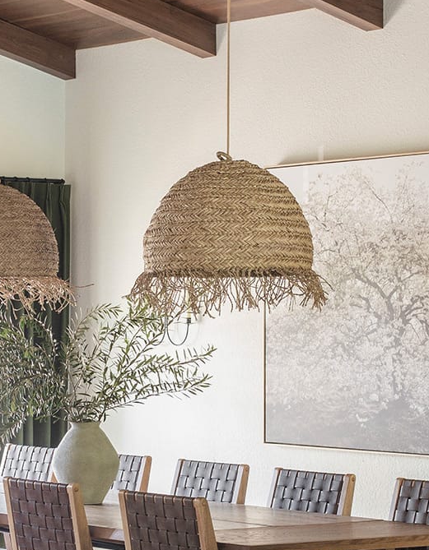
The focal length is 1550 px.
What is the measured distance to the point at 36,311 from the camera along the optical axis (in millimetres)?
8536

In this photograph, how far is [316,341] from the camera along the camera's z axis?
720 cm

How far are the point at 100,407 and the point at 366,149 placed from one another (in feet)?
6.85

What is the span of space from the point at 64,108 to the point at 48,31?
49cm

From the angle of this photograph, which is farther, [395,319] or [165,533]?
[395,319]

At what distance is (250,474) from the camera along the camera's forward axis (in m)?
7.56

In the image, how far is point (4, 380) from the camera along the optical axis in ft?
25.8

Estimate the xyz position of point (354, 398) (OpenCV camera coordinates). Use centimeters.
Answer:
(63, 56, 703)

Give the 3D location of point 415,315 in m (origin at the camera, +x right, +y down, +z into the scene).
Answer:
(0.86, 0.18, 6.77)

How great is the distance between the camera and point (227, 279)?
17.6 ft

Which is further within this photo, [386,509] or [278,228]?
[386,509]

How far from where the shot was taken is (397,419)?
684 cm

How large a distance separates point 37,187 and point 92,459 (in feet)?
9.01

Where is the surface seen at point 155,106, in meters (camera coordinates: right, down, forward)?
(-0.31, -0.88, 8.16)

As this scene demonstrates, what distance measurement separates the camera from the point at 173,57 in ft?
26.5

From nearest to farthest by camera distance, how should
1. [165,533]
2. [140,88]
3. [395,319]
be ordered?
[165,533], [395,319], [140,88]

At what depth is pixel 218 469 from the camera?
257 inches

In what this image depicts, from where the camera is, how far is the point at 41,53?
8541 millimetres

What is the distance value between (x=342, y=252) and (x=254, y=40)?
4.08ft

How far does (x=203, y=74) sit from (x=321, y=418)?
1907 millimetres

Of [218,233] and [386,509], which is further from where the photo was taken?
[386,509]

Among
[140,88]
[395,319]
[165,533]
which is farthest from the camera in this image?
[140,88]

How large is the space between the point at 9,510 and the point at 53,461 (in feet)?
2.79
